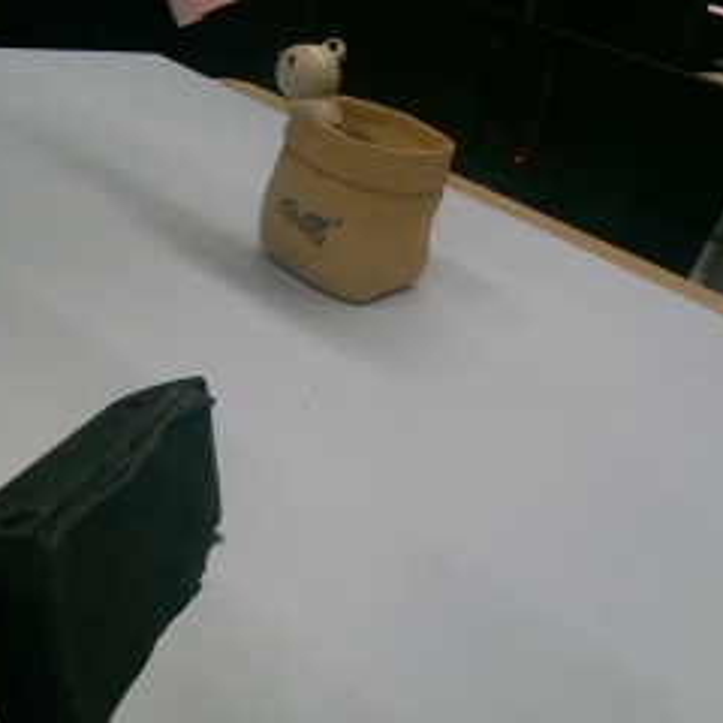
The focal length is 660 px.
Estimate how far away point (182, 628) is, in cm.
15.9
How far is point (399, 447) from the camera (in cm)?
23.6
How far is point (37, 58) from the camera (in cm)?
51.2
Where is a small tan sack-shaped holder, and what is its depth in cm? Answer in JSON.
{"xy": [363, 170], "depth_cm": 27.9}
